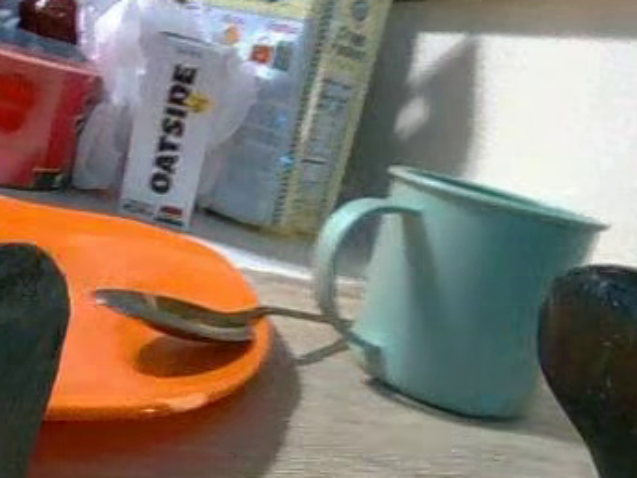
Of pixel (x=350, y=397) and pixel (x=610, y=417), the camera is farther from pixel (x=350, y=397).
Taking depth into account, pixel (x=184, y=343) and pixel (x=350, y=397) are 6 cm apart.
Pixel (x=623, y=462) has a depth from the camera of 9 cm.
